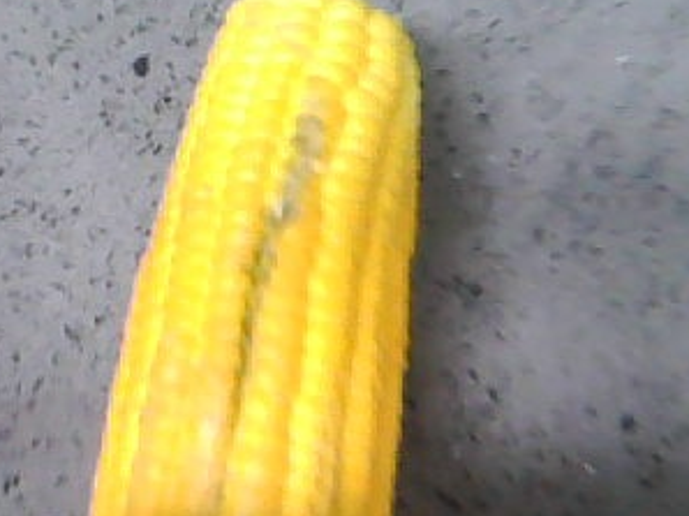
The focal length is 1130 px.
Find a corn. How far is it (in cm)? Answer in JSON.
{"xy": [241, 512], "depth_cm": 16.7}
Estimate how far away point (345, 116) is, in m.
0.19
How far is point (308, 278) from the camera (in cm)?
17.7
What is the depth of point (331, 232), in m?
0.18
